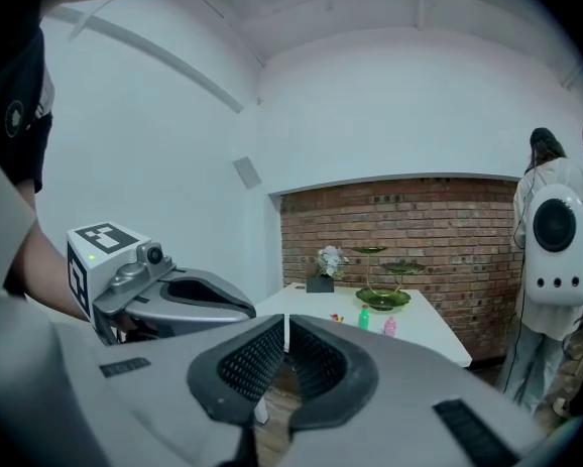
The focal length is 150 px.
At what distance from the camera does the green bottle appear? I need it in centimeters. 43.0 centimeters
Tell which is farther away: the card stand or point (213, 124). I don't see the card stand anywhere in the frame.
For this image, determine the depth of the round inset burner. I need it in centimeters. I can't find the round inset burner in this picture.
